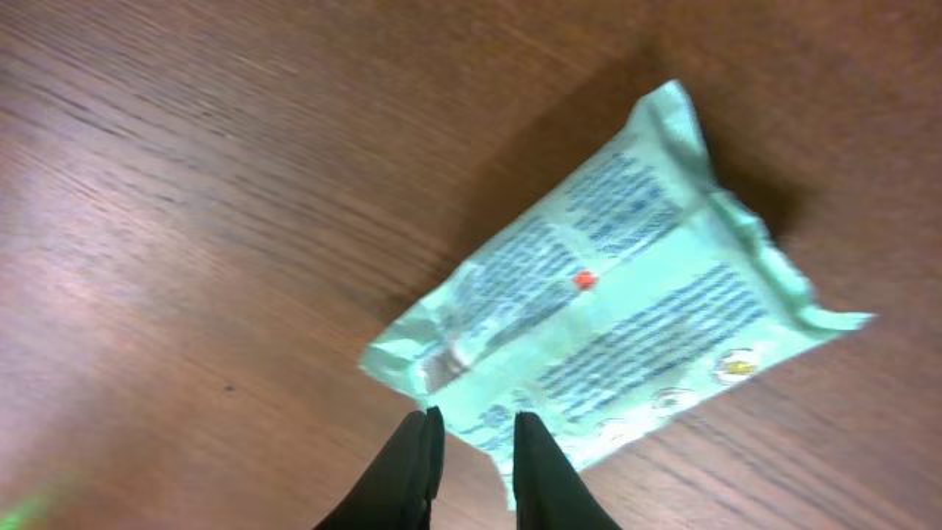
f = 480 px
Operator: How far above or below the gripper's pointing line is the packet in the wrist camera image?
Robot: 8mm up
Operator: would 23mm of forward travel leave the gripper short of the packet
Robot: yes
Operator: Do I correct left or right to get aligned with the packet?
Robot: right
